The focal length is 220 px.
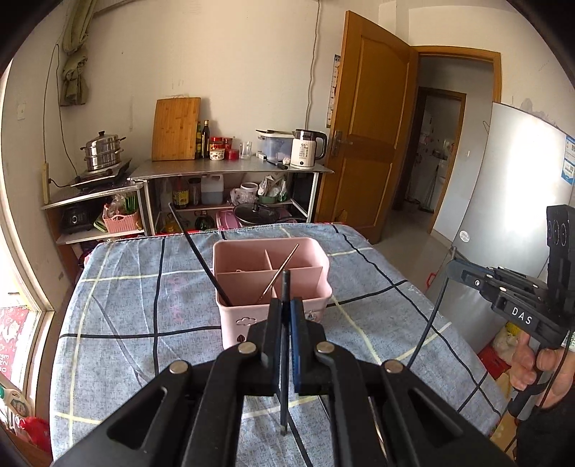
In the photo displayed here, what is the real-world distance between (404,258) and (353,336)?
1.928m

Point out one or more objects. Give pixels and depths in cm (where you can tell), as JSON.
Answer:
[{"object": "upright black chopstick", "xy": [285, 402]}, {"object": "wooden door", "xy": [363, 143], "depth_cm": 142.0}, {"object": "thin brown stick", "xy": [289, 257]}, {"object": "pink divided caddy", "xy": [252, 320]}, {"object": "kettle", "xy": [306, 149], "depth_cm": 120.2}, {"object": "table stand metal shelves", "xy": [230, 169], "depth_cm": 114.8}]

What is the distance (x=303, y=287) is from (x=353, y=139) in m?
1.414

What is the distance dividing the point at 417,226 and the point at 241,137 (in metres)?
2.631

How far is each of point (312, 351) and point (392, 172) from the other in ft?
6.468

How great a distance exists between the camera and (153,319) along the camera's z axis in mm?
316

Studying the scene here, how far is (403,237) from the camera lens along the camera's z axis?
2363mm

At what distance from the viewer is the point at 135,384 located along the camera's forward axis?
213mm

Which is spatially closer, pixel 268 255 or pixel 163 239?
pixel 268 255

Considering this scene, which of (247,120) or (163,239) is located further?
(247,120)

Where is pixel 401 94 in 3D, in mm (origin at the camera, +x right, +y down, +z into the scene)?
(941, -1220, 1270)

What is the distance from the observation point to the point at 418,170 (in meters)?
3.032

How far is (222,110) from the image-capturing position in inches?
50.37

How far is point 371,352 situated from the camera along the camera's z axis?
31.7 cm

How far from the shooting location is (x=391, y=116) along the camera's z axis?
1.360 m

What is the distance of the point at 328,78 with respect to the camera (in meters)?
1.377

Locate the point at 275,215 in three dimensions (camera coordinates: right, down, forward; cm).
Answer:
(-6.0, -20.4, 141.8)

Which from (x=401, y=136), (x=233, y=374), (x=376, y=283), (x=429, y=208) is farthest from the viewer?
(x=429, y=208)
